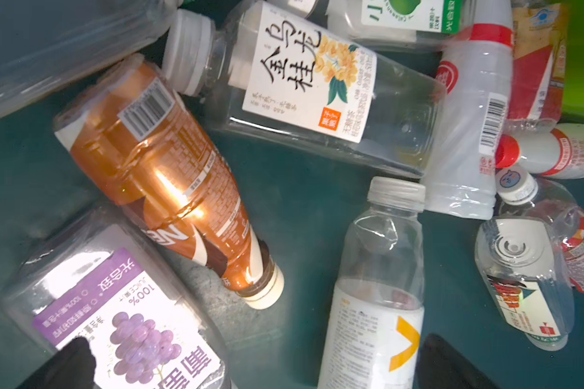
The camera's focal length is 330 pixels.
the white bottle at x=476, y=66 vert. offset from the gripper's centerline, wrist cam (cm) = 3.3 up
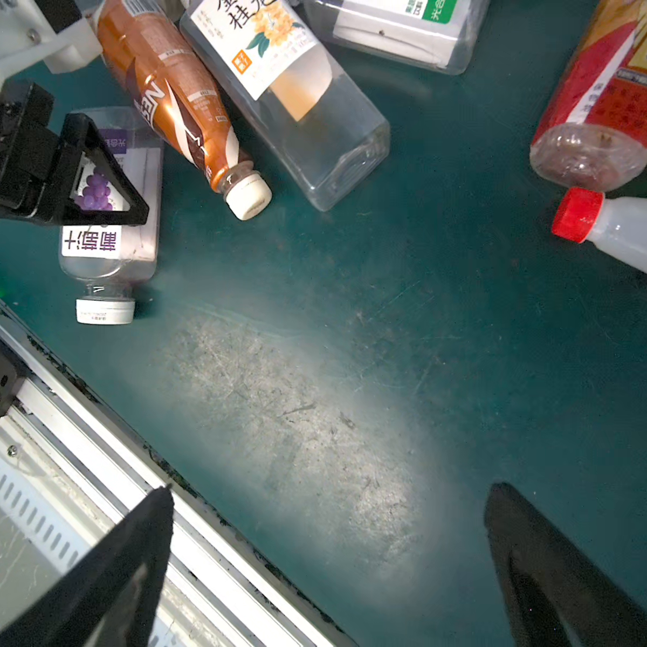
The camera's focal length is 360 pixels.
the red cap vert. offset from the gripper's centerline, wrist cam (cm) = 3.1 up
